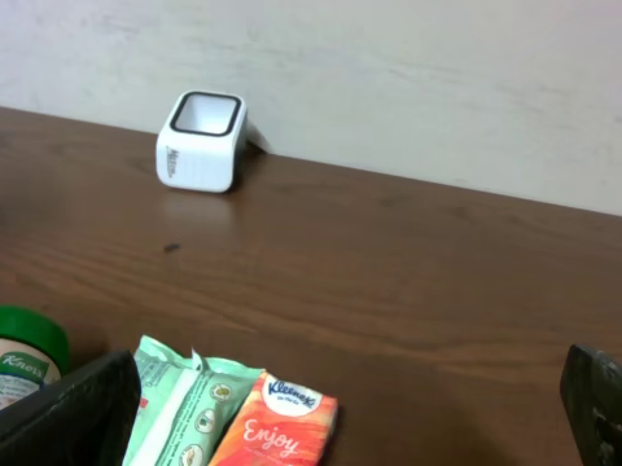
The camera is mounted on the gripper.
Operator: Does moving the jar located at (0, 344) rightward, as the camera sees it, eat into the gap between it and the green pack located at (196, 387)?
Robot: yes
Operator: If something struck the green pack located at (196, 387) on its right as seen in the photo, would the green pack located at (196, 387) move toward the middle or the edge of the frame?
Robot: the edge
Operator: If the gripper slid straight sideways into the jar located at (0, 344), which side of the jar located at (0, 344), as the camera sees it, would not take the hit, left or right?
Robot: left
